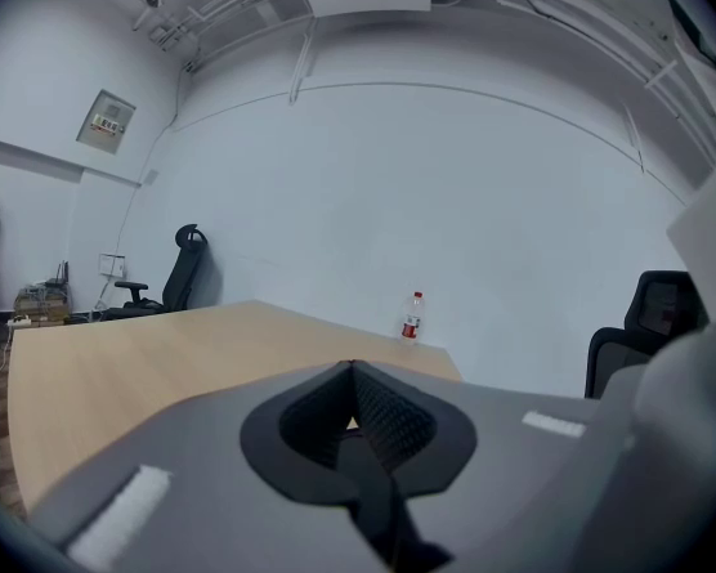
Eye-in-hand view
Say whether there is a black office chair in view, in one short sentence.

Yes, there is a black office chair in view.

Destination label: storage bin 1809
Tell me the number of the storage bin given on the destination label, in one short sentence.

The destination is storage bin 1809.

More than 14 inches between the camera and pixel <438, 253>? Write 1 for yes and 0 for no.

1

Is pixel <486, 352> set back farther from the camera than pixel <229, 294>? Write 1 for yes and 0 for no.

0

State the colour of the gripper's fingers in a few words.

They are black.

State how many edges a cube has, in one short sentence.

A cube has 12 edges.

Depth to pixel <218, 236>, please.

about 42.5 inches

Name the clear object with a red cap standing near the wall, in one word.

Bottle

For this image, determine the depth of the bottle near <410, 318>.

about 32.0 inches

